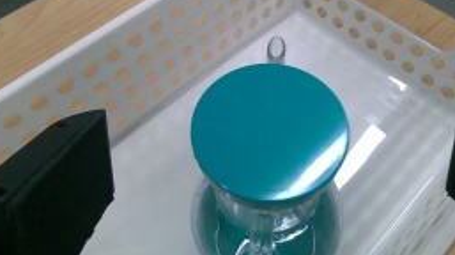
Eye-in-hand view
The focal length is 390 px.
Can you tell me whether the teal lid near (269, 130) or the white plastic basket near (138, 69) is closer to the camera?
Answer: teal lid
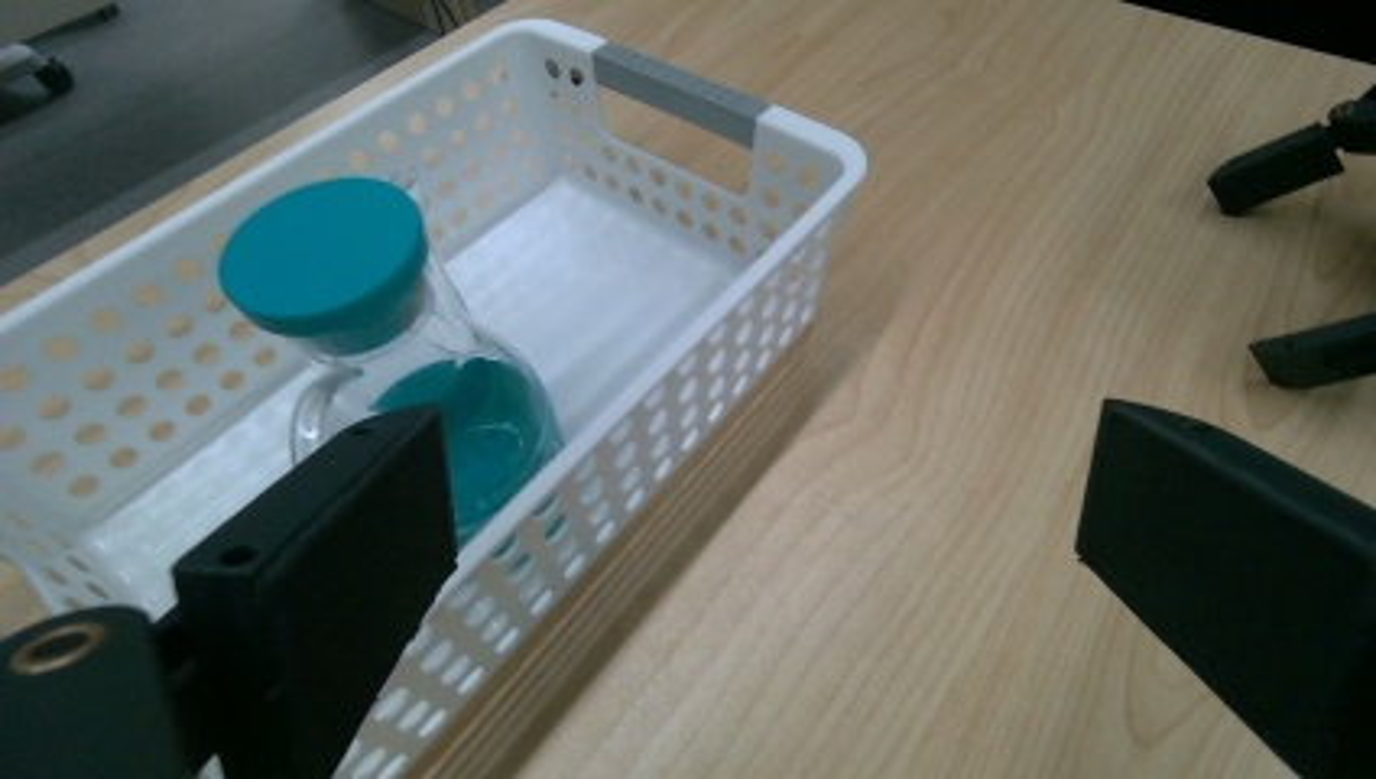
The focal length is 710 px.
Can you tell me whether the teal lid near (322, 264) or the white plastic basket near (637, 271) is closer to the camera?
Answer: teal lid
